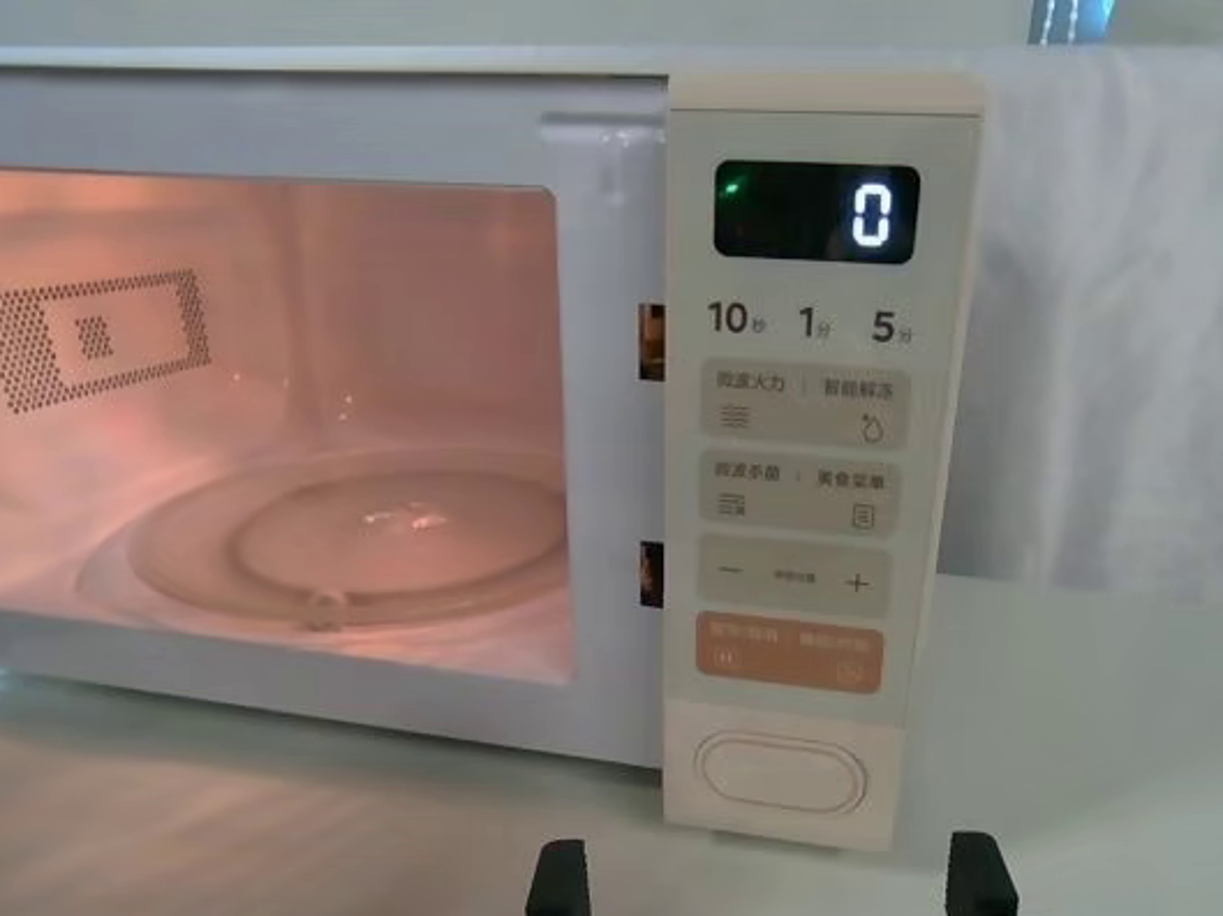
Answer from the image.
**Estimate the physical length of the display from the picture.
A) 52 millimeters B) 74 millimeters**
A

**How wide do my fingers need to spread to hold the display, in mm?**
24 millimeters.

**How far does the orange key extend at its longest?
A) 35 millimeters B) 59 millimeters C) 162 millimeters D) 97 millimeters**
B

**Which of these is closer to the viewer: the display or the wide cream button?
A) the display B) the wide cream button**
A

**How far does the display @ (819, 213) sit from the orange key @ (789, 653)?
A) 129 millimeters B) 34 millimeters C) 66 millimeters**
A

